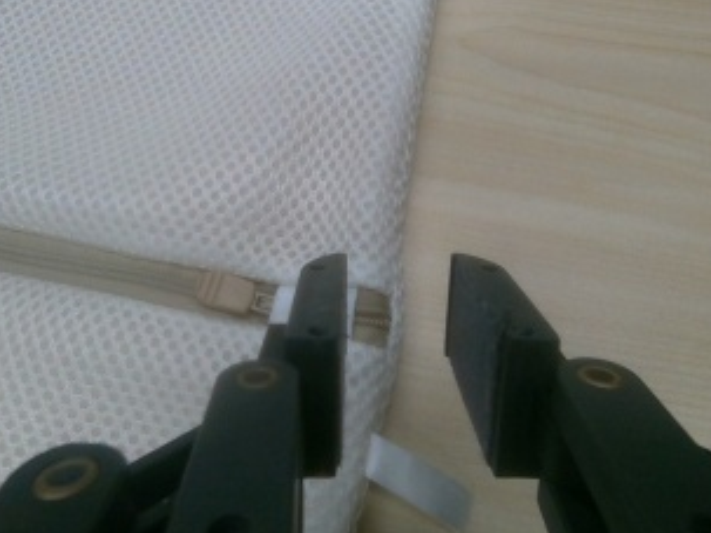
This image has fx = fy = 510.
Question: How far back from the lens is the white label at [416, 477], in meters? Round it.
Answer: about 0.14 meters

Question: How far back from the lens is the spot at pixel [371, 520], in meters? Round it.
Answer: about 0.14 meters

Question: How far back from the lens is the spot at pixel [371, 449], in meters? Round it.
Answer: about 0.13 meters

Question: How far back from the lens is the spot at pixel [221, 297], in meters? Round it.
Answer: about 0.13 meters

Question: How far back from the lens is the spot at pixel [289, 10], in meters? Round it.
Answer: about 0.18 meters

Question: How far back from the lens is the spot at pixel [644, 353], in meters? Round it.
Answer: about 0.15 meters

